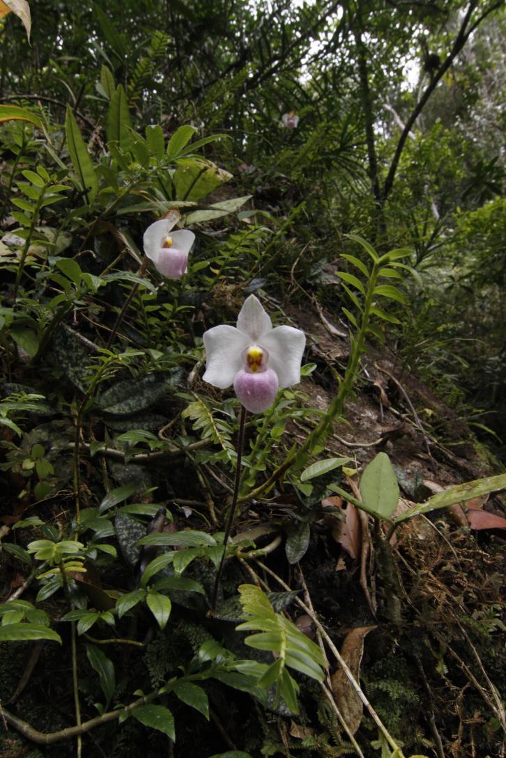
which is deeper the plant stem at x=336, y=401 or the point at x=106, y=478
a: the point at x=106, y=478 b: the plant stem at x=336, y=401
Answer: a
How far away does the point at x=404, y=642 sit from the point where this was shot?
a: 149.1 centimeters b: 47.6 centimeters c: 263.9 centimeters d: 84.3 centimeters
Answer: b
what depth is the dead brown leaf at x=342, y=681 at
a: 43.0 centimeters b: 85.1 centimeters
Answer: a
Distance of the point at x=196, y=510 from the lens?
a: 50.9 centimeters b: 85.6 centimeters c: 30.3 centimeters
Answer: a
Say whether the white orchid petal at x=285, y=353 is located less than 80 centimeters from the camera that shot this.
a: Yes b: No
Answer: a
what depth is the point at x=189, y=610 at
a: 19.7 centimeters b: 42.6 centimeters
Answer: b
